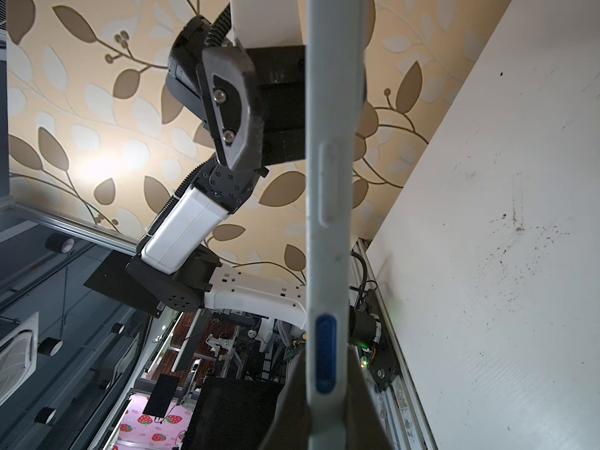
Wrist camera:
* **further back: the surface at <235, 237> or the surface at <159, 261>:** surface at <235, 237>
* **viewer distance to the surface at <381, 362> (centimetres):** 44.9
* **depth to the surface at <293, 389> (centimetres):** 7.4
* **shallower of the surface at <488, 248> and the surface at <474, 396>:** surface at <474, 396>
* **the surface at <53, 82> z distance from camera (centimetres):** 62.3
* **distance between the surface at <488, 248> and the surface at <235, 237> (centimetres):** 68.4
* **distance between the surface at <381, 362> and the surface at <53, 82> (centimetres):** 90.3
